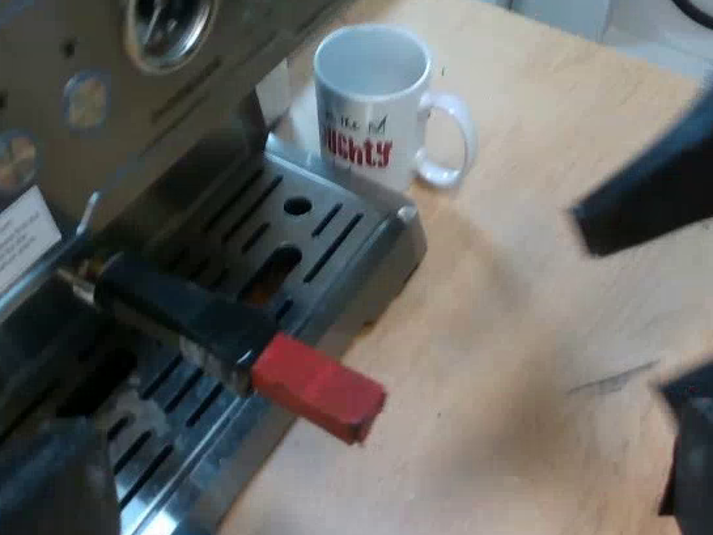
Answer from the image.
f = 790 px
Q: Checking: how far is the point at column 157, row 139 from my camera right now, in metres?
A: 0.29 metres
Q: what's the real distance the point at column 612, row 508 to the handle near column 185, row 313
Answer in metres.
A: 0.28 metres
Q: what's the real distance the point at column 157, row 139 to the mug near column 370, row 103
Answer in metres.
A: 0.26 metres
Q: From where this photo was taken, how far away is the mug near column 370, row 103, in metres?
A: 0.52 metres
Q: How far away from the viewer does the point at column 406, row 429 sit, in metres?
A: 0.48 metres
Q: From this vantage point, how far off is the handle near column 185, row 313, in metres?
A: 0.29 metres
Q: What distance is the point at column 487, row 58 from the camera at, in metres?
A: 0.70 metres
